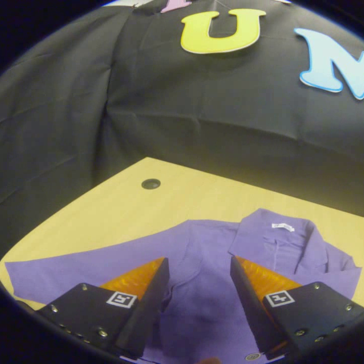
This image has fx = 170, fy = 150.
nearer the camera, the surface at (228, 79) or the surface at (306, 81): the surface at (306, 81)
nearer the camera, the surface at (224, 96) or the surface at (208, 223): the surface at (208, 223)
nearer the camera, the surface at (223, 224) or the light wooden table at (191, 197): the surface at (223, 224)
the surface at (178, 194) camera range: 16 inches
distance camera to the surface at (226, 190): 17 inches
